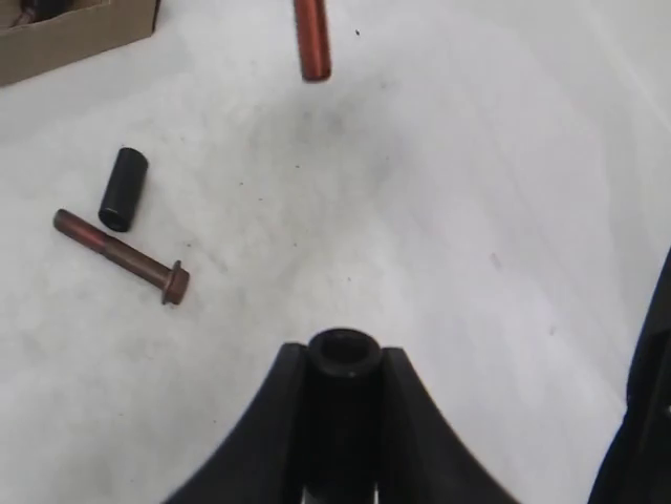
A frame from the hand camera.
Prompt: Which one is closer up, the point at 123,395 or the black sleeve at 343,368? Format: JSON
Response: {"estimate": "black sleeve at 343,368"}

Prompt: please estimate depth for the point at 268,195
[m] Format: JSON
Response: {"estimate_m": 0.310}

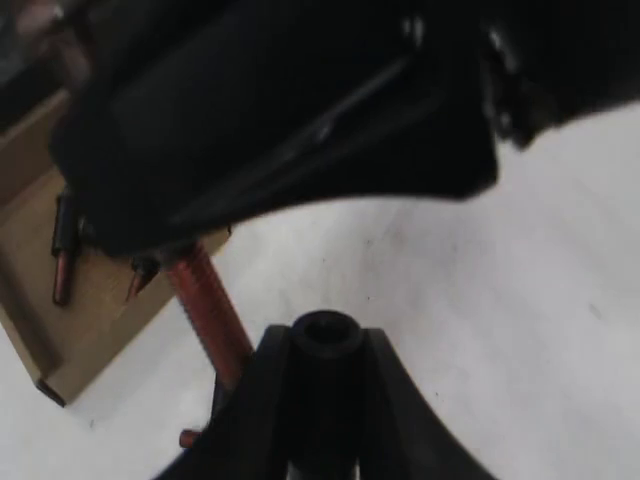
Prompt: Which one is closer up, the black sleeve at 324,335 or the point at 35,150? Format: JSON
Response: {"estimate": "black sleeve at 324,335"}

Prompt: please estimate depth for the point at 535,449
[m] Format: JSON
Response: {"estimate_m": 0.291}

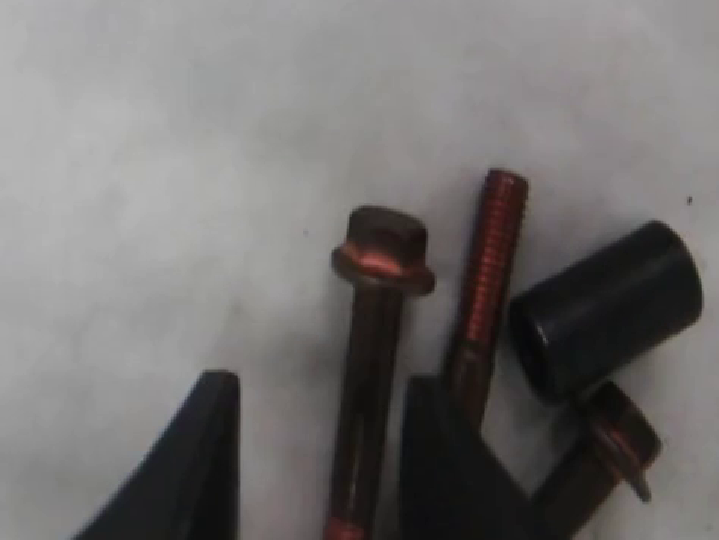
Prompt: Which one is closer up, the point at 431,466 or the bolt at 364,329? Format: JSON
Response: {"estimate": "point at 431,466"}

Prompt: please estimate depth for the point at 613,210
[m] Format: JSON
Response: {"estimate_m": 0.141}

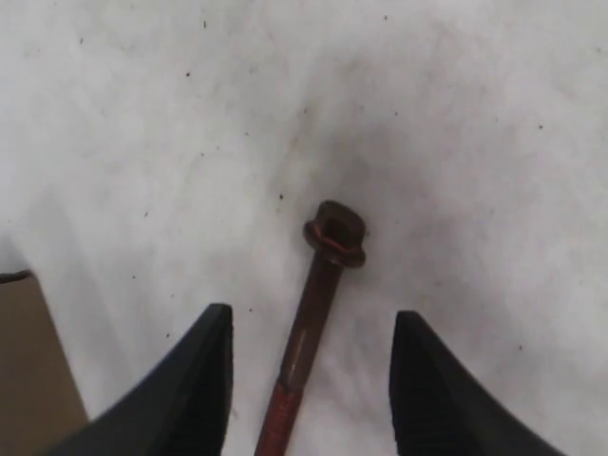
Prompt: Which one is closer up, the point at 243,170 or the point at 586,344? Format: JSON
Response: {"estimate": "point at 586,344"}

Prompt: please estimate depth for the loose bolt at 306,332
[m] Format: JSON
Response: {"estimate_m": 0.153}

